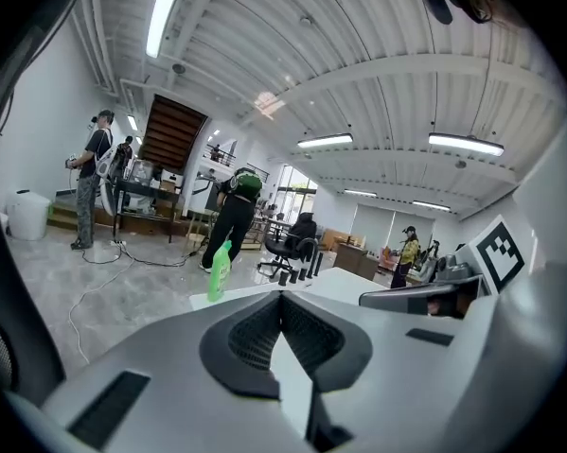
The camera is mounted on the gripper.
Find a bottle. Give the pixel, then the depth in feet. Answer: (219,272), 1.5 feet
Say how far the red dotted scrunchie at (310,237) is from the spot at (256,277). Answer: can't see any red dotted scrunchie
